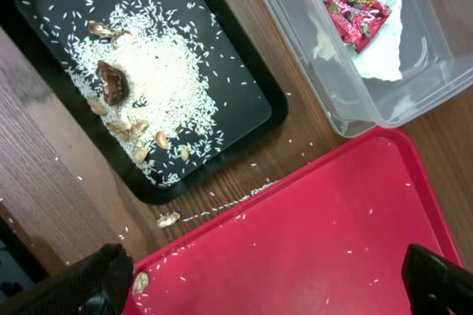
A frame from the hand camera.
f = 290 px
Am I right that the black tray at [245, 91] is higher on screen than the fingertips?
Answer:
Yes.
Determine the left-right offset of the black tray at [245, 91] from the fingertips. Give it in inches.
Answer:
Left: 1.0 inches.
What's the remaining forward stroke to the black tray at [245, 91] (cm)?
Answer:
26.4 centimeters.
